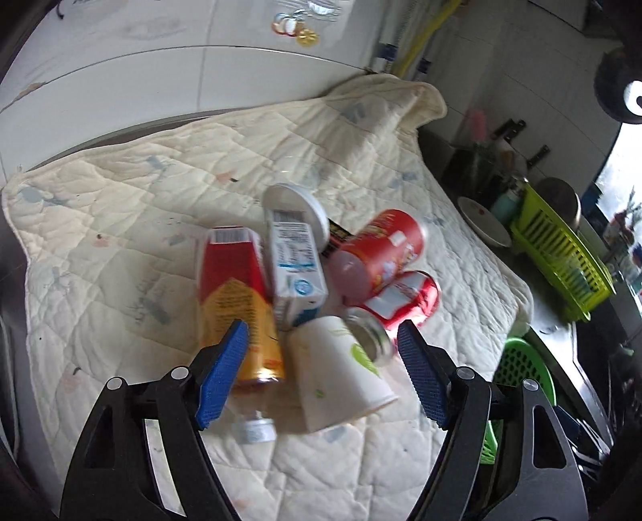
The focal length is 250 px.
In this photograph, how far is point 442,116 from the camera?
376 millimetres

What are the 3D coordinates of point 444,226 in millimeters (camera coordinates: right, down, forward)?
(248, -67, 462)

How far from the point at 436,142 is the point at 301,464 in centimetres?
79.4

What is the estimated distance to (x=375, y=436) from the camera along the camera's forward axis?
0.18m

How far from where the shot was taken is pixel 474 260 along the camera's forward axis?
419 mm

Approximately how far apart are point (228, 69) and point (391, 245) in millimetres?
336

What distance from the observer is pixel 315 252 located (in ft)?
0.74

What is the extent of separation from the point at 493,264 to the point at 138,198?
2.107 feet

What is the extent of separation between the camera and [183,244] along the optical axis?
0.869ft

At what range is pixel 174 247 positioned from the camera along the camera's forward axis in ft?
0.84

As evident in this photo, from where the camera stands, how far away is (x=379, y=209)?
434 mm

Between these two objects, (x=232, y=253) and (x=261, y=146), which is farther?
(x=261, y=146)

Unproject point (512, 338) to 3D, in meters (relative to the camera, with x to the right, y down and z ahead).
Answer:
(0.372, 0.155, 0.362)

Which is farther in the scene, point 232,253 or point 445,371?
point 232,253

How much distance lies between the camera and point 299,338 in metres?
0.18

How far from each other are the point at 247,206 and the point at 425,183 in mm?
388

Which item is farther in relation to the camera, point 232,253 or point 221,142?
point 221,142
